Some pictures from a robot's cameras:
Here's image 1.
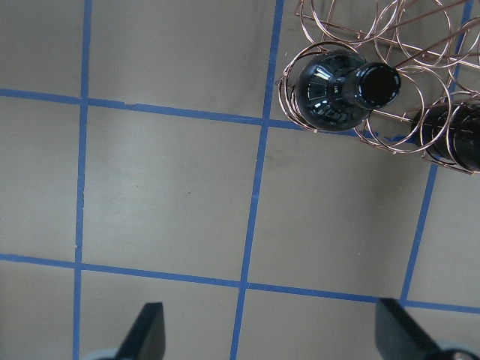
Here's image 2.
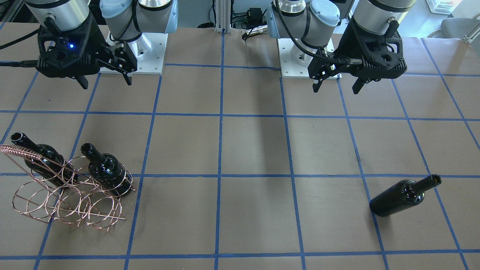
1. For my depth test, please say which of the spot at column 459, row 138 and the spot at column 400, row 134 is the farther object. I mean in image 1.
the spot at column 400, row 134
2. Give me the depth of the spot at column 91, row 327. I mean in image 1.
0.529 m
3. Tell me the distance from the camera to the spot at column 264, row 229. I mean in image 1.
0.495 m
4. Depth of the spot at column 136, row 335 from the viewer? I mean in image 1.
0.117 m
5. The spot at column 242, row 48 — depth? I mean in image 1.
0.448 m
